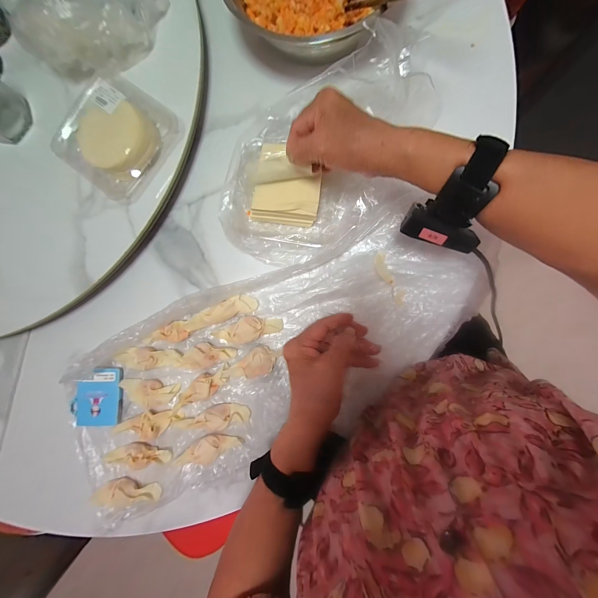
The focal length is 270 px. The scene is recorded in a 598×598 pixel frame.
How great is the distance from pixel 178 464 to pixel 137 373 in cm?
13.3

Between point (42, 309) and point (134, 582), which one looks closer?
point (42, 309)

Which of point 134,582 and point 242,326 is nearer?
point 242,326

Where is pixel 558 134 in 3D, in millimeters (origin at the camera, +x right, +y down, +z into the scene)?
(773, -492, 793)

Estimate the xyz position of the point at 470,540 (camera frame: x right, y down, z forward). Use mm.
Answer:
(93, 131, 144)

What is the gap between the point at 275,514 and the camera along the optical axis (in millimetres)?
247

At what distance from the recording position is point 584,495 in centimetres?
14.0

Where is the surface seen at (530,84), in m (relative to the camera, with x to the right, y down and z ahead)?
(0.655, -0.607, 0.752)

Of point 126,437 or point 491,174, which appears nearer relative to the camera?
point 491,174

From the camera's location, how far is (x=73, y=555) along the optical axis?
0.548m

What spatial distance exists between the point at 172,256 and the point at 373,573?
38.2cm

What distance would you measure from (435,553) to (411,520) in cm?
2.2

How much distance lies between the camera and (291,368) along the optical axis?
10.28 inches

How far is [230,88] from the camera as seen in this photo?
374 mm

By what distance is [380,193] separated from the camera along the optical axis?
0.310m

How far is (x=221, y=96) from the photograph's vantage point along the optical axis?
1.229 feet

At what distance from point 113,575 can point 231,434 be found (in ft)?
5.661

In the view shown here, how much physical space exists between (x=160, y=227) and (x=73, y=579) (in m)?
1.820

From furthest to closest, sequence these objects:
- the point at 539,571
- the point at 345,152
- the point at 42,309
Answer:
the point at 42,309
the point at 345,152
the point at 539,571

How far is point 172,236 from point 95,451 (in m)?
0.317

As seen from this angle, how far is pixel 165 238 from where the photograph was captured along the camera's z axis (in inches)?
14.88

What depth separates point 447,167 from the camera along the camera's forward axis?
21.1cm

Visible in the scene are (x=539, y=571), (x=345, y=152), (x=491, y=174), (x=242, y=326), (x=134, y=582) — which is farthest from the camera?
(x=134, y=582)
